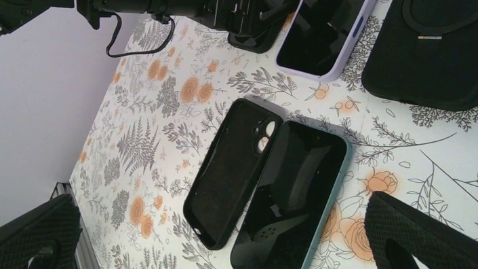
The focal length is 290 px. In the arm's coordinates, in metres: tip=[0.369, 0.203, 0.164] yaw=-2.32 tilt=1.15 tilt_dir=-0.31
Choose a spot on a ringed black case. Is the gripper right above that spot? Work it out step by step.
Ringed black case: pixel (434, 61)
Going straight down, the gripper lands at: (391, 245)
Gap right in the picture ≈ 0.063 m
Gap up in the picture ≈ 0.107 m
Picture right, in the arm's axes = (cos(yaw), sin(yaw)) = (cos(-2.32), sin(-2.32)) = (-0.681, -0.732)
Picture up, in the arm's axes = (-sin(yaw), cos(yaw)) = (0.732, -0.681)
Move = gap right × picture right + gap up × picture up = 0.063 × (-0.681, -0.732) + 0.107 × (0.732, -0.681) = (0.035, -0.119) m
Target = tip + move = (0.369, 0.203) + (0.035, -0.119) = (0.404, 0.084) m
Distance to move = √(0.035² + (-0.119)²) = 0.124 m
Lined up (within 0.02 m)? 0.124 ≥ 0.02, so no
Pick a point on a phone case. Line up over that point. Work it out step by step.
Phone case: pixel (234, 160)
Going straight down, the gripper lands at: (391, 245)
Gap right in the picture ≈ -0.130 m
Gap up in the picture ≈ 0.090 m
Picture right, in the arm's axes = (cos(yaw), sin(yaw)) = (cos(-2.32), sin(-2.32)) = (-0.681, -0.732)
Picture up, in the arm's axes = (-sin(yaw), cos(yaw)) = (0.732, -0.681)
Move = gap right × picture right + gap up × picture up = -0.130 × (-0.681, -0.732) + 0.090 × (0.732, -0.681) = (0.154, 0.034) m
Target = tip + move = (0.369, 0.203) + (0.154, 0.034) = (0.523, 0.237) m
Distance to move = √(0.154² + 0.034²) = 0.158 m
Lined up already (within 0.02 m)? 0.158 ≥ 0.02, so no
